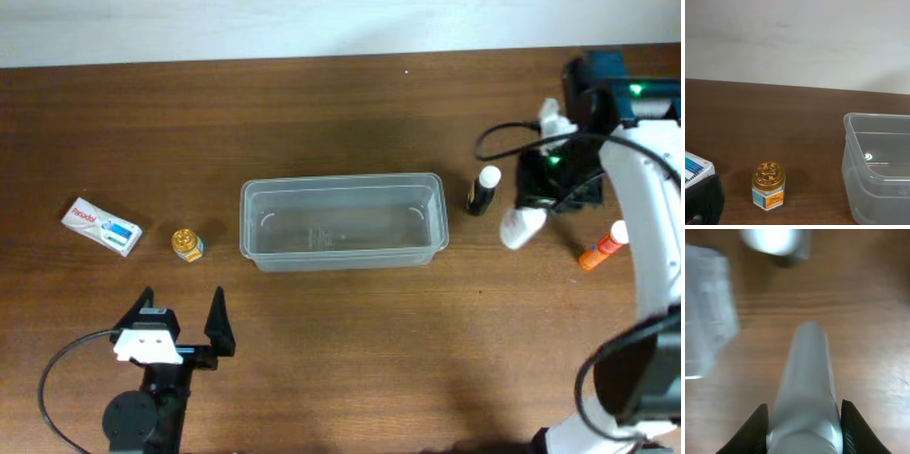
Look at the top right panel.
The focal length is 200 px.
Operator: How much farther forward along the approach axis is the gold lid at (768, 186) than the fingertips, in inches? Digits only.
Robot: 4.1
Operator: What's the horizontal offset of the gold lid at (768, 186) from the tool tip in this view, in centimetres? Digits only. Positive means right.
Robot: -6.4
